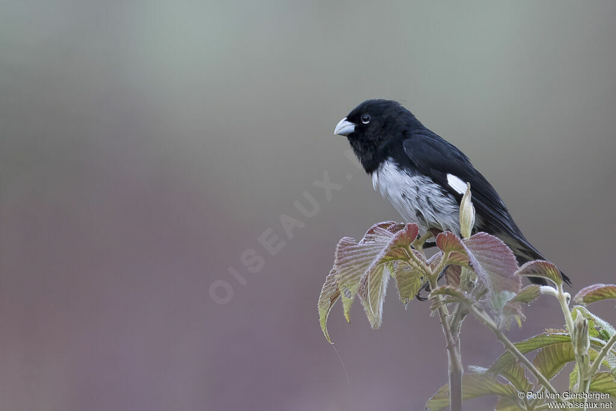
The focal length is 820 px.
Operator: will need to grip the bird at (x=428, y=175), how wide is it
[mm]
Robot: ~33 mm.
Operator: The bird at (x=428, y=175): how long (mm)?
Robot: ~107 mm.
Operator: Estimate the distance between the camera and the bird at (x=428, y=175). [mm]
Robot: ~311 mm.
